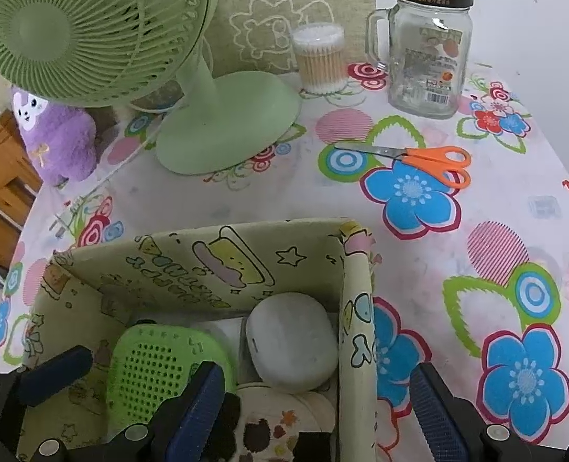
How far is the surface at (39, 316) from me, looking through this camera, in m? 0.156 m
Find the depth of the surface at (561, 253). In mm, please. 192 mm
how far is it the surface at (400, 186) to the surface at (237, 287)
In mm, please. 163 mm
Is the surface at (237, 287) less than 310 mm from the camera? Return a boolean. true
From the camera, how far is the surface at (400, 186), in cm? 25.9 cm
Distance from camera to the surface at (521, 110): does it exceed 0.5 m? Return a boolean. false
